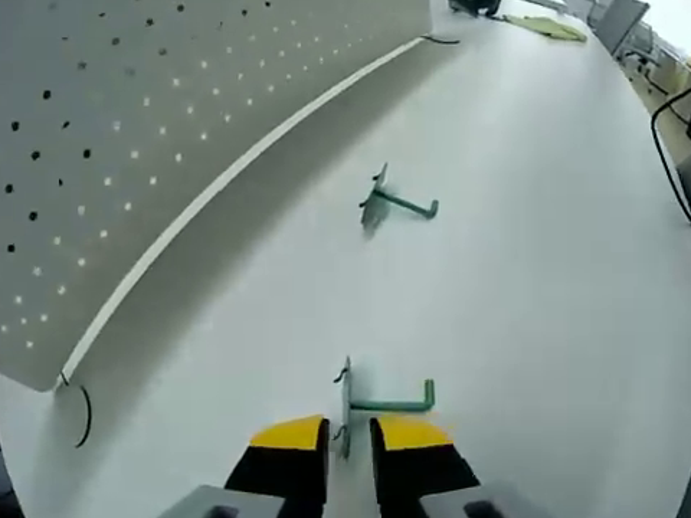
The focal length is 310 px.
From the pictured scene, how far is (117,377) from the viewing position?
0.15 m

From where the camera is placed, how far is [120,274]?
181 millimetres

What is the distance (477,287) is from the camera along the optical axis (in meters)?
0.15

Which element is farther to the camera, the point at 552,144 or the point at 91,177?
the point at 552,144

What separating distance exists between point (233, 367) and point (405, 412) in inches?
3.58

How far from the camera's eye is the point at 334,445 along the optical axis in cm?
11.9

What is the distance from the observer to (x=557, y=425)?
103 mm

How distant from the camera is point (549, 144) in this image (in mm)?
216

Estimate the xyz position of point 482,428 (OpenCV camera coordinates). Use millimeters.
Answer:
(63, 76, 112)

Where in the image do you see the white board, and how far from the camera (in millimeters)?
(148, 82), 143 millimeters

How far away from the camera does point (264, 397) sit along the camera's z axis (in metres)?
0.14

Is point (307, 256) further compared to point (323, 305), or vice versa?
point (307, 256)

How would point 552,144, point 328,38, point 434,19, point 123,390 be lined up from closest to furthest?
point 123,390, point 552,144, point 328,38, point 434,19

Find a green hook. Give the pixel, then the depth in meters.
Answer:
(387, 406), 0.125 meters

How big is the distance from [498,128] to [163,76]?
0.899ft

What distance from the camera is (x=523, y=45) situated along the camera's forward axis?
0.41 m

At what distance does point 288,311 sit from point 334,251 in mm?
45

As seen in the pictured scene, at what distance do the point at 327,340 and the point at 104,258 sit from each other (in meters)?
0.17

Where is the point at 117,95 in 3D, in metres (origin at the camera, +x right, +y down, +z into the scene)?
(-0.141, -0.104, 0.129)

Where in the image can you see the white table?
(552, 281)
